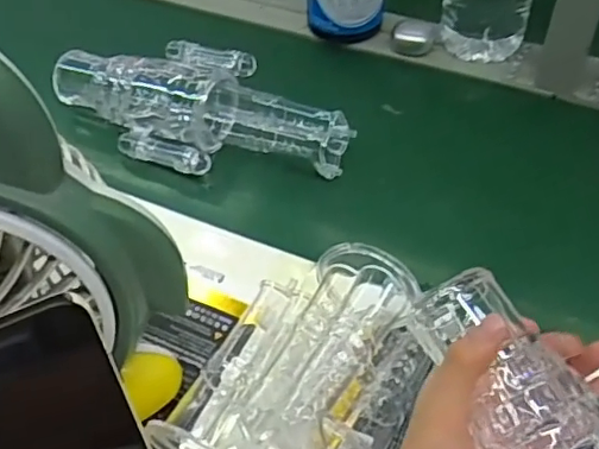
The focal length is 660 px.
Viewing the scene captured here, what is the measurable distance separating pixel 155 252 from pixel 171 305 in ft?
0.130

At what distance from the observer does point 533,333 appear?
1.135ft

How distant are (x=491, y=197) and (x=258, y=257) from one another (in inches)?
15.13

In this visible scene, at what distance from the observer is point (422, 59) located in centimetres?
73.1

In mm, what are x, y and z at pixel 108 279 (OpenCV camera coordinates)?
(-104, 30, 362)

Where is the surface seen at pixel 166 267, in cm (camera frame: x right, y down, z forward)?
(-7.8, 2.5, 39.3)

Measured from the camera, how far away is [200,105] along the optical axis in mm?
596

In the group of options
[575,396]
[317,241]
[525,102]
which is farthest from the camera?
[317,241]

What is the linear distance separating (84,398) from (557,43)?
1.782 ft

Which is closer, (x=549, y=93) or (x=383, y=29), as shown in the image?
(x=549, y=93)

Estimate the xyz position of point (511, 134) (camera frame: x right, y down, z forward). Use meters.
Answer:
(0.240, -0.102, 0.747)

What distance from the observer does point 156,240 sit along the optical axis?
380 millimetres

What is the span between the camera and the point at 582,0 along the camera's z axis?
62.3 centimetres

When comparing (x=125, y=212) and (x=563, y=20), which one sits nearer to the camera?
(x=125, y=212)

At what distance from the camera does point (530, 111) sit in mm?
710

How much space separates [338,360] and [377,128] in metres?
0.472

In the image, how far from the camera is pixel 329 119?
0.583 metres

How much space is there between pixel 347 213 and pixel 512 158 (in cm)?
23.2

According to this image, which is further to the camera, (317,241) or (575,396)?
(317,241)

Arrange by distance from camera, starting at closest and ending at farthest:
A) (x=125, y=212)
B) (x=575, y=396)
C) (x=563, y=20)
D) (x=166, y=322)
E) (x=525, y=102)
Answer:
(x=575, y=396) → (x=125, y=212) → (x=166, y=322) → (x=563, y=20) → (x=525, y=102)

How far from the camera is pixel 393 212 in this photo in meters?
0.873

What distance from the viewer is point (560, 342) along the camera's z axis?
35.1 centimetres

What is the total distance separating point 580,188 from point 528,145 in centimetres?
7.3
